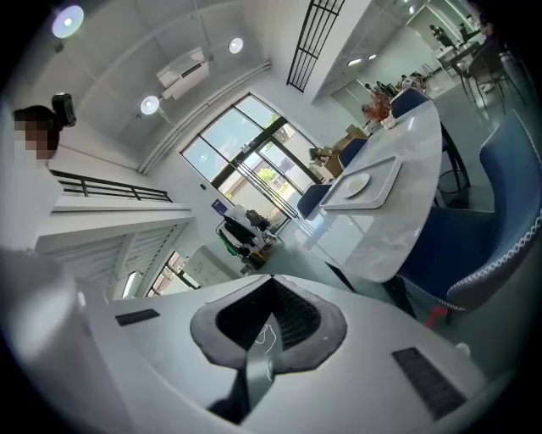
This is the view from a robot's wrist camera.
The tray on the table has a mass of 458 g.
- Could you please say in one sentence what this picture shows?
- This is a tilted wide-angle view of a bright indoor room with a glossy table, blue chairs and large windows, with part of a gripper in the foreground.
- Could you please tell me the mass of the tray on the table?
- The tray has a mass of 458 g.
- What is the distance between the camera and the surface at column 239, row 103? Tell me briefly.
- Maybe 3.85 meters.
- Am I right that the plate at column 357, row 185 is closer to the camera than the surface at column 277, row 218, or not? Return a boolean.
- true
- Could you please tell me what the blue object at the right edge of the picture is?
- A blue chair
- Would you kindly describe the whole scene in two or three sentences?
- The photo shows a bright, high-ceilinged room through a tilted fisheye lens, with a pale glossy table holding a tray and blue chairs around it. Large windows, a rack of clothes and some cardboard boxes are in the background, and a person whose face is pixelated is at the left edge. A light-coloured device with a dark opening fills the bottom of the view.
